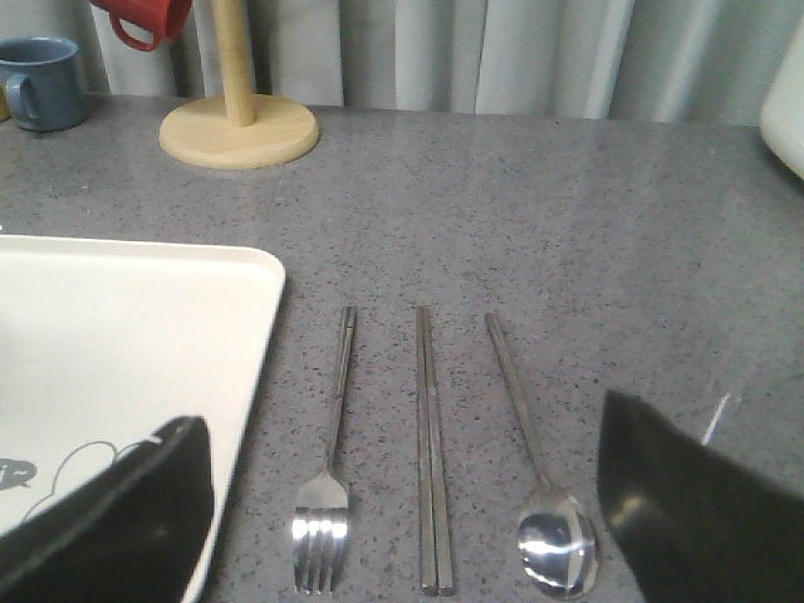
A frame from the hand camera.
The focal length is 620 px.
**From the camera's view, to catch the fork at 319,528 before it topples sideways into the spoon at 557,540, put the support on its left or right side? Format: JSON**
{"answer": "right"}

**If the fork at 319,528 is dragged toward the spoon at 557,540, which side of the fork at 319,528 trails, left or right? Format: JSON**
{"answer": "left"}

**Assuming grippers parked at each side edge of the image and the closer one picks things up, will the right gripper pick up the white plate at 127,338? Format: JSON**
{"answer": "no"}

**In a left-to-right mirrored copy of this picture, which half holds the part of the white plate at 127,338: left or right? Format: JSON**
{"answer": "right"}

